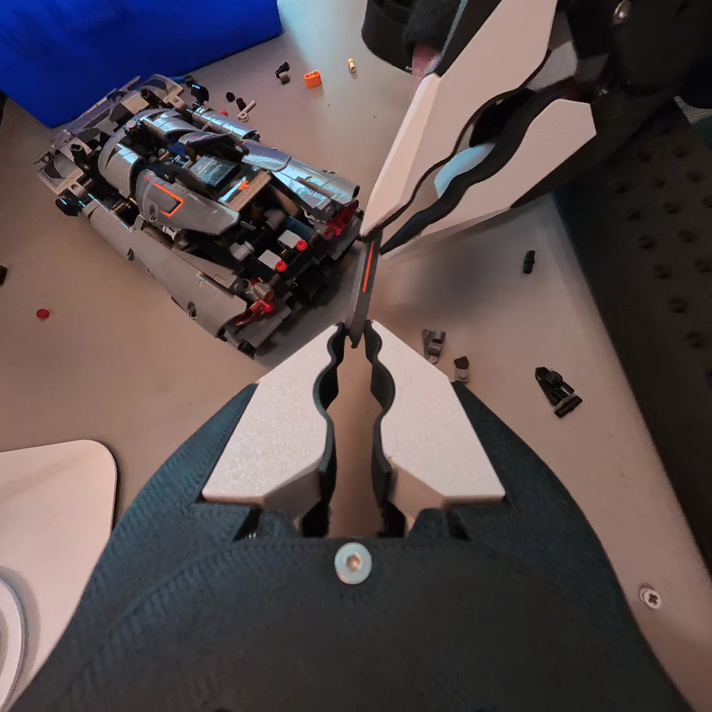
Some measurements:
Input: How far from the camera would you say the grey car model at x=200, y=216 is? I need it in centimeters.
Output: 13.9 centimeters
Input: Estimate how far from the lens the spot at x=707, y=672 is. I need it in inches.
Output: 5.5 inches
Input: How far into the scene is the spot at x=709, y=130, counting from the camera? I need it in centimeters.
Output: 31.9 centimeters
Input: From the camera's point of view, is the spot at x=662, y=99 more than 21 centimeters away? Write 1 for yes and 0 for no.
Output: 0
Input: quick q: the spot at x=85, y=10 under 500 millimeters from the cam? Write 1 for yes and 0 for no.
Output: 1
